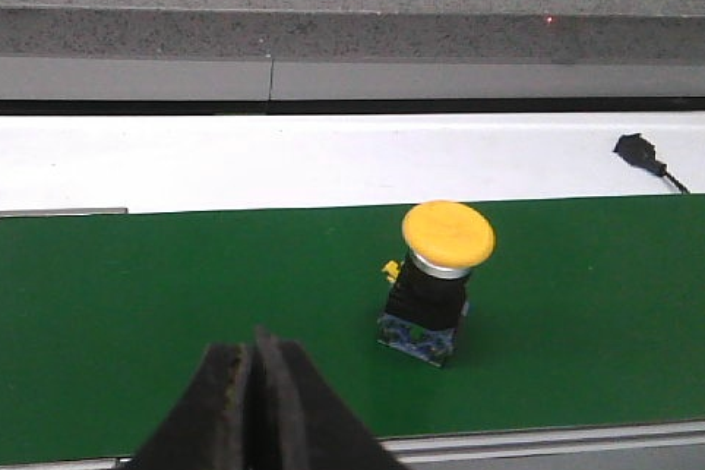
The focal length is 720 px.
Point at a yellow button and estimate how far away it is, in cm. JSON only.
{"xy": [446, 232], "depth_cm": 30.7}
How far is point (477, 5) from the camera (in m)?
0.548
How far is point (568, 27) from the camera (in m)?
0.554
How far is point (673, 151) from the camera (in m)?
0.589
